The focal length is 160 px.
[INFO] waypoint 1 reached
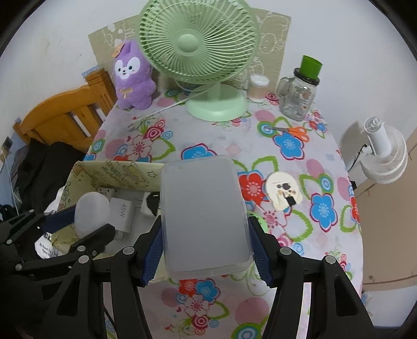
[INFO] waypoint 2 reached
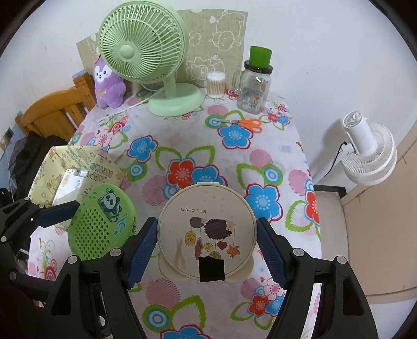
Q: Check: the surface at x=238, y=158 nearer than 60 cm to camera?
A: Yes
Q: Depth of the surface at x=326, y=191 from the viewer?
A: 106.0 cm
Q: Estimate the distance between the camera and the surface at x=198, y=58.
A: 39.9 cm
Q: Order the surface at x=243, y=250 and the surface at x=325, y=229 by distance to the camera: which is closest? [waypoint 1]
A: The surface at x=243, y=250
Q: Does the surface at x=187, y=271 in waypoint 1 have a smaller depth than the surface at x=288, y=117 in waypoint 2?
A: Yes
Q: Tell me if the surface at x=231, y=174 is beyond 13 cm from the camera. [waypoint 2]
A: Yes
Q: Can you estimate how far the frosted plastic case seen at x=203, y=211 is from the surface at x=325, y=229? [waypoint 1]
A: 28.9 cm
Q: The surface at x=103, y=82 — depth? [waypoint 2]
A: 36.6 cm
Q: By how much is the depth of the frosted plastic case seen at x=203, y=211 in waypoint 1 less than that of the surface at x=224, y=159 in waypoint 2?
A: 22.8 cm
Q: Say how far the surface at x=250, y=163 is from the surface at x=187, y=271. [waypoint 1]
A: 26.7 cm
